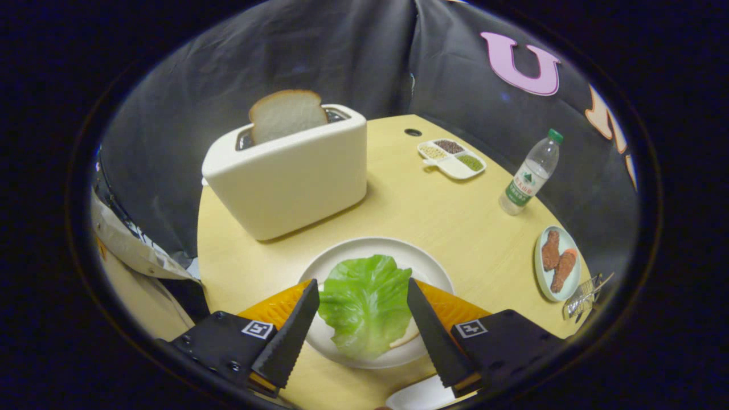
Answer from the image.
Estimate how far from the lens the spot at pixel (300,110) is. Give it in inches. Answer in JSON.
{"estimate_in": 7.6}
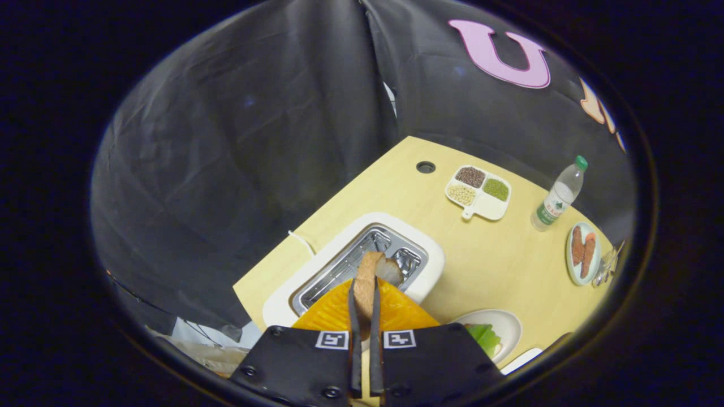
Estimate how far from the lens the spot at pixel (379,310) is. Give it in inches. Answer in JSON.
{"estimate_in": 3.7}
